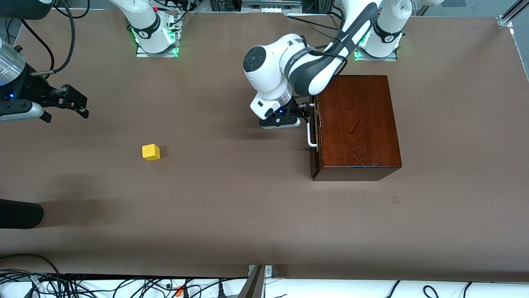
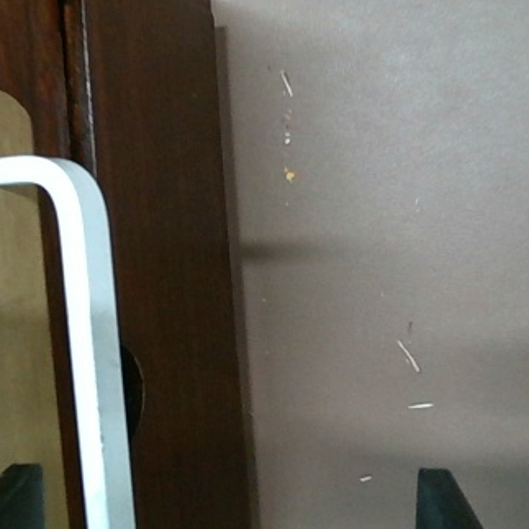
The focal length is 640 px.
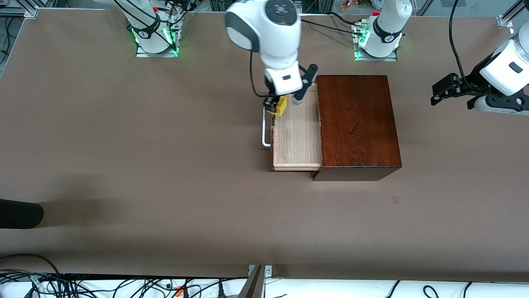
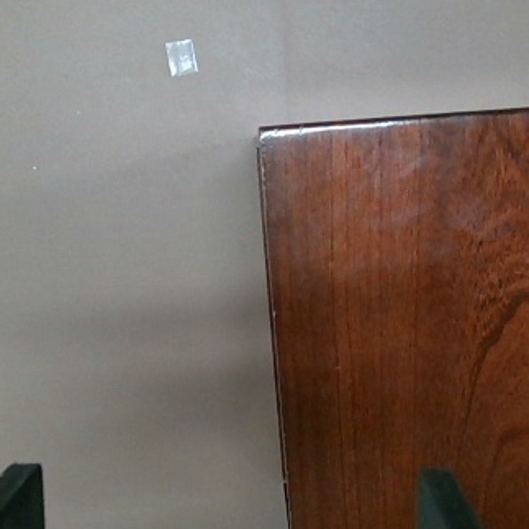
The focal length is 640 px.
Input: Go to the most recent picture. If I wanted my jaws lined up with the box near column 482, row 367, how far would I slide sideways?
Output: 143 millimeters to the right.
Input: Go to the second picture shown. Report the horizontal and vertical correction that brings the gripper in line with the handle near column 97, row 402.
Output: 36 millimeters to the left and 20 millimeters up.
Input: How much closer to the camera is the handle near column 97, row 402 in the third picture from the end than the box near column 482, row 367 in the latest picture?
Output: 232 millimeters.
